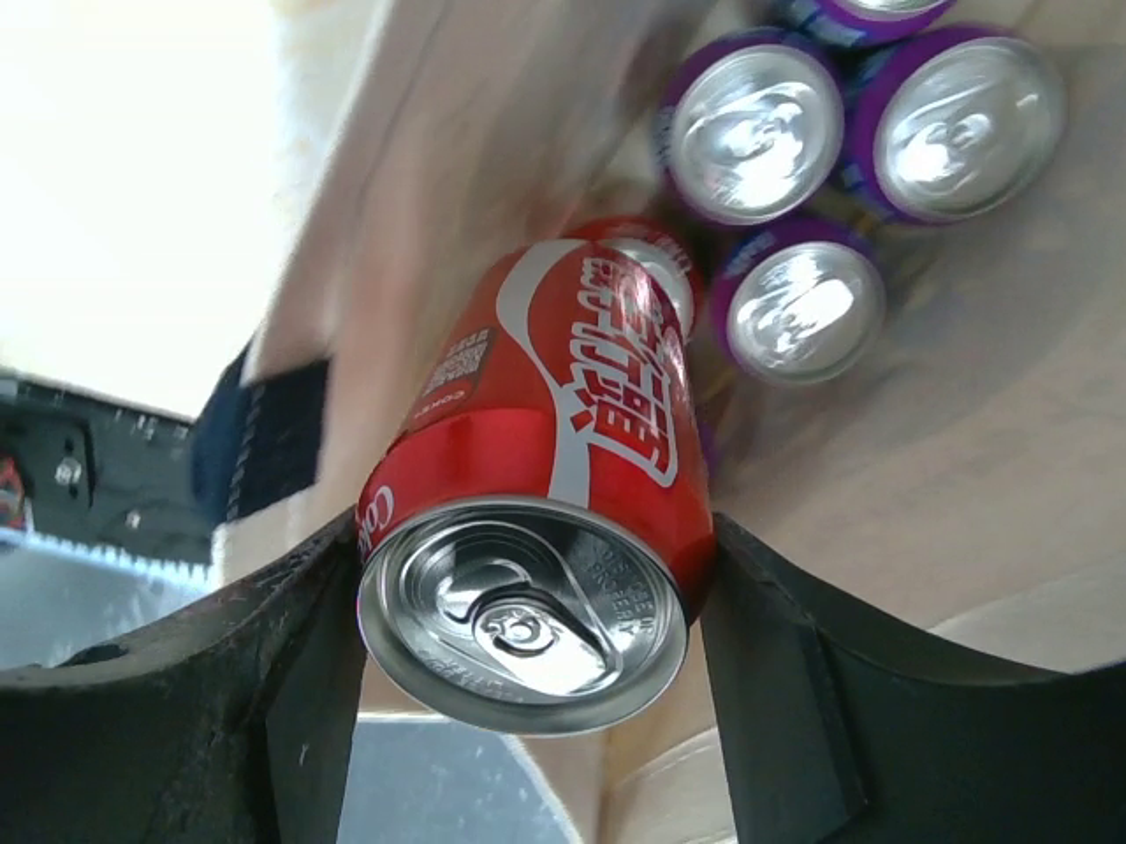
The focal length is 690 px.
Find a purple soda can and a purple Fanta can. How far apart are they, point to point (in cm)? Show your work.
Purple soda can: at (959, 106), depth ≈ 22.0 cm
Purple Fanta can: at (877, 25), depth ≈ 21.8 cm
Difference across the image ≈ 3.7 cm
Depth difference = 22.0 − 21.8 = 0.2 cm
Straight-line distance = √(difference across the image² + depth difference²) = √(3.7² + 0.2²) = 3.7 cm
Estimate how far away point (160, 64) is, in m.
0.344
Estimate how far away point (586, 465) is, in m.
0.108
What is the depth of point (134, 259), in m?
0.392
